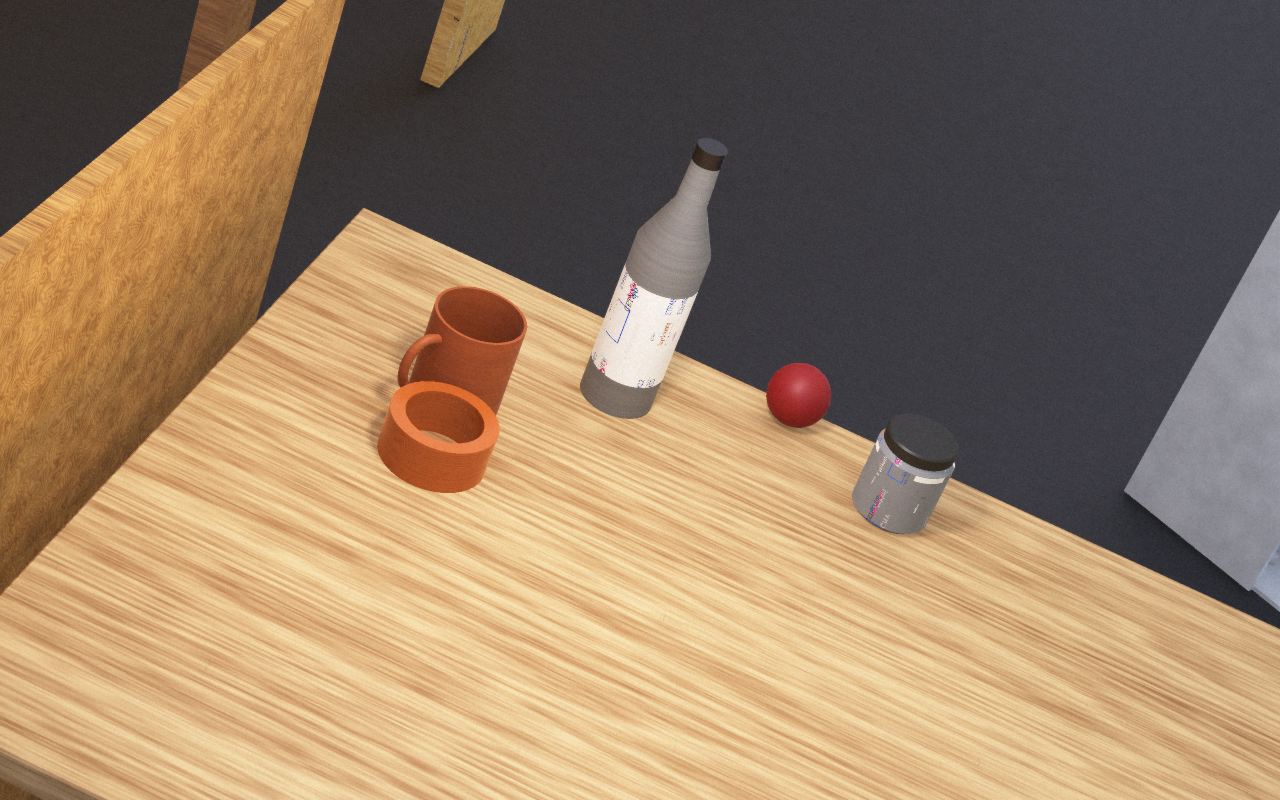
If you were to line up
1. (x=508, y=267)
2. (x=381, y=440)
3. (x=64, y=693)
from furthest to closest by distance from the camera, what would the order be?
1. (x=508, y=267)
2. (x=381, y=440)
3. (x=64, y=693)

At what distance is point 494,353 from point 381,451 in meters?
0.141

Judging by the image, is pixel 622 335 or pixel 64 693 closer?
pixel 64 693

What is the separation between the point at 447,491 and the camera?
2248 mm

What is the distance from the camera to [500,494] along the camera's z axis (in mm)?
2273

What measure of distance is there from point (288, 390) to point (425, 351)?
0.440 ft

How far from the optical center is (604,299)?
412.3 cm

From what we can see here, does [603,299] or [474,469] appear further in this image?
[603,299]

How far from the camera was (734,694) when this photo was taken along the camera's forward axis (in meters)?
2.152

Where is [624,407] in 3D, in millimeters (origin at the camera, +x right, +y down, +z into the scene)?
(-15, 7, 2424)

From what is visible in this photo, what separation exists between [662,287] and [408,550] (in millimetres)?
374

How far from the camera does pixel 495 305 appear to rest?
2.356m

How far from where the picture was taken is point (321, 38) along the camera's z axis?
2.466m

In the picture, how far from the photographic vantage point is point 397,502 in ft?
7.270

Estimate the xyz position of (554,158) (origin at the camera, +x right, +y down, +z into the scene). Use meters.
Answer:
(-0.156, -0.440, 4.446)

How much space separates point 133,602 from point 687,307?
0.642 m

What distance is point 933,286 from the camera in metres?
4.512
